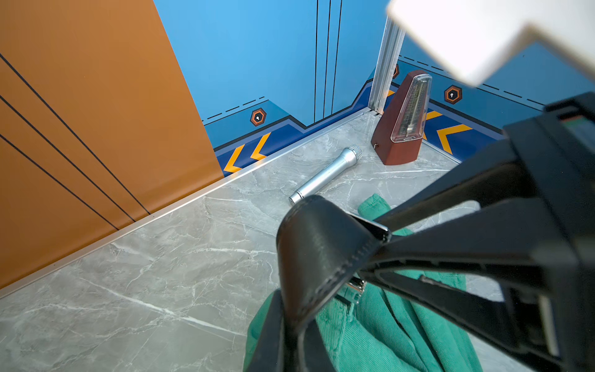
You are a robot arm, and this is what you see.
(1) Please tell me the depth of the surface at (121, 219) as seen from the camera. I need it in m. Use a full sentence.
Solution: From the look of it, the surface at (121, 219) is 0.494 m from the camera.
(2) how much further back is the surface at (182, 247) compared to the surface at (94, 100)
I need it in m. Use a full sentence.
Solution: The depth gap between the surface at (94, 100) and the farther surface at (182, 247) is 0.097 m.
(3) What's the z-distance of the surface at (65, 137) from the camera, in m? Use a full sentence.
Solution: Seen from the camera, the surface at (65, 137) lies at a depth of 0.352 m.
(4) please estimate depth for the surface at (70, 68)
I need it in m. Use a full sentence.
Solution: The surface at (70, 68) sits 0.310 m from the camera.
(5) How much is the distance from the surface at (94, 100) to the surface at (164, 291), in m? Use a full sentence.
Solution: The 3D distance between the surface at (94, 100) and the surface at (164, 291) comes to 0.335 m.
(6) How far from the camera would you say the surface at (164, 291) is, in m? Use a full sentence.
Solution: The camera sees the surface at (164, 291) at a depth of 0.391 m.
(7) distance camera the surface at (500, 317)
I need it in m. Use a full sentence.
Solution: The photo places the surface at (500, 317) at a depth of 0.089 m.
